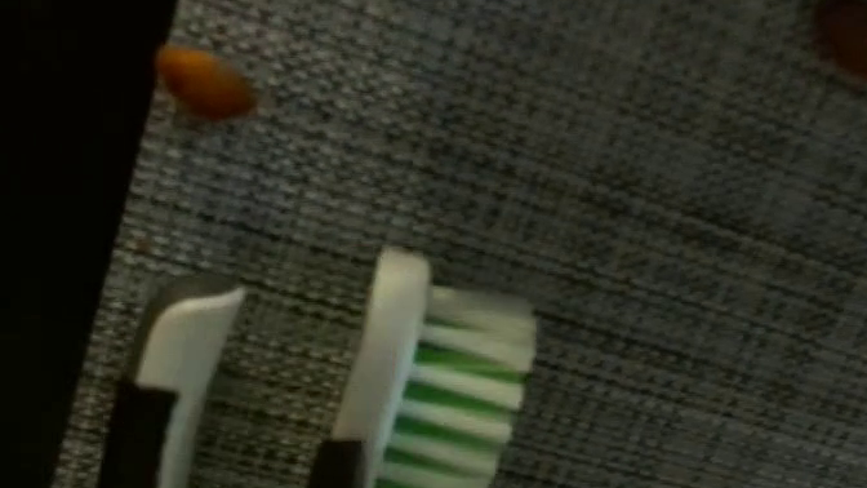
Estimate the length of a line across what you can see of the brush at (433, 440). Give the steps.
Actual span: about 3.3 cm
Endpoints: (337, 415), (501, 458)
Apparent span = sqrt((501 - 337)^2 + (458 - 415)^2) = 170 px
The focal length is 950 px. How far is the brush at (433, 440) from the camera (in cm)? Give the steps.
Depth = focal length * actual span / apparent span = 950 * 3.3 / 170 = 18.4 cm
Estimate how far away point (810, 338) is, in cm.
20.6
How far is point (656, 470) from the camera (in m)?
0.21
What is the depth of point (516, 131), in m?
0.18
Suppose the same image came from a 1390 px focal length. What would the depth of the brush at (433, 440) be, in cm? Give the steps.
Depth = focal length * actual span / apparent span = 1390 * 3.3 / 170 = 27.0 cm
